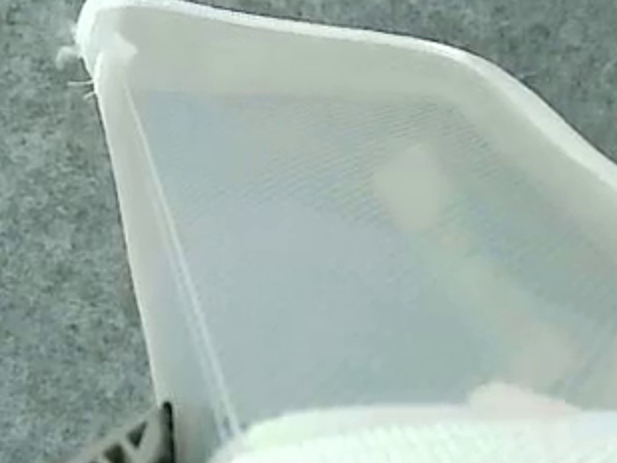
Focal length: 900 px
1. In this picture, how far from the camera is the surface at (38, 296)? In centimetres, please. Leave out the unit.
25.0
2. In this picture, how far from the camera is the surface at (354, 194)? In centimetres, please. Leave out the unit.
24.7
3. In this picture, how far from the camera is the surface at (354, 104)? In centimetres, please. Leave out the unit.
27.1
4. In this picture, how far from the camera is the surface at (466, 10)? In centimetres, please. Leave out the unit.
28.7
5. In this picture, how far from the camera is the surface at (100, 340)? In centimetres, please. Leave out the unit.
25.0
